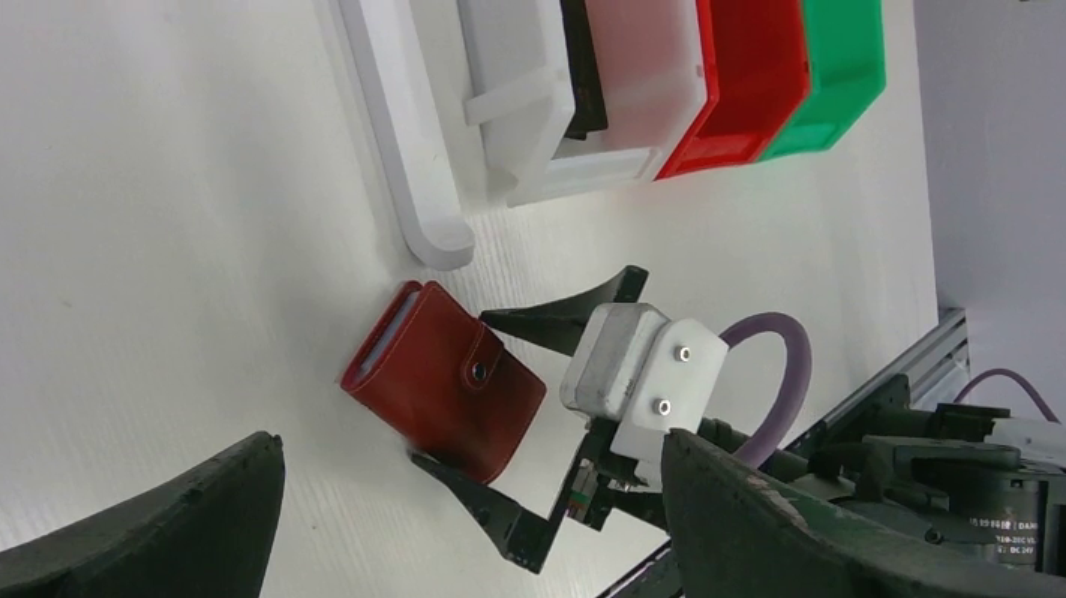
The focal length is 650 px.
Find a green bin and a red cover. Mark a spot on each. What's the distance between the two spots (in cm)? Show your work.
Green bin: at (840, 36), depth ≈ 51.8 cm
Red cover: at (447, 385), depth ≈ 34.4 cm
Difference in the image plane ≈ 41.4 cm
Depth difference = 51.8 − 34.4 = 17.4 cm
Distance = √(difference in the image plane² + depth difference²) = √(41.4² + 17.4²) = 44.9 cm
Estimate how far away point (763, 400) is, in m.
0.57
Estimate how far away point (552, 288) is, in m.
0.42
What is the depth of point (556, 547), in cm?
43.6
